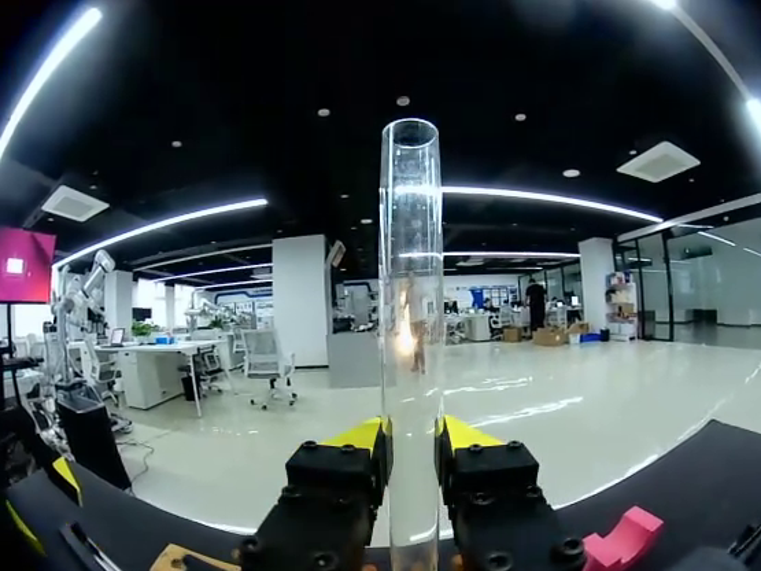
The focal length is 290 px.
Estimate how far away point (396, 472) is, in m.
0.093
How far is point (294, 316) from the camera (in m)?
4.655
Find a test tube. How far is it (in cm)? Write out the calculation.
Position in the image: (409, 262)
Edge pixels: (383, 362), (442, 361)
Size in pixels = √((442 - 383)² + (362 - 361)²) = 59 px
True size ≈ 2.0 cm
Depth = focal length · true size / size in pixels = 290 · 2.0 / 59 = 9.8 cm
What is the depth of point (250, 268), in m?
5.309
